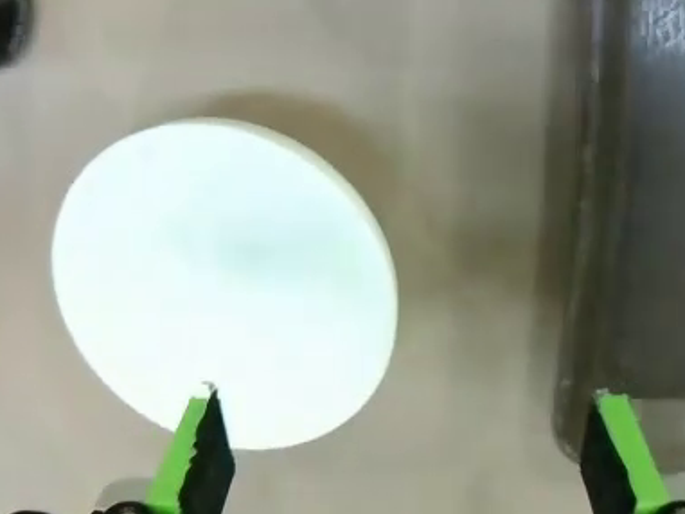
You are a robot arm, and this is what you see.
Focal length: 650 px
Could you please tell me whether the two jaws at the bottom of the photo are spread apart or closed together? Spread apart
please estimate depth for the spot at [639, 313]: 22 centimetres
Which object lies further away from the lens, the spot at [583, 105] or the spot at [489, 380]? the spot at [489, 380]
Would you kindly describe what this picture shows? A bright white round object lies on a beige surface beside a dark item with a raised edge, with green and black gripper fingers at the bottom.
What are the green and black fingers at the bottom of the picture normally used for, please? Gripping and holding objects
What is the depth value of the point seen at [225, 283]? 19 centimetres
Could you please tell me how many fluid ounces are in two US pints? There are 32 US fluid ounces in two US pints.
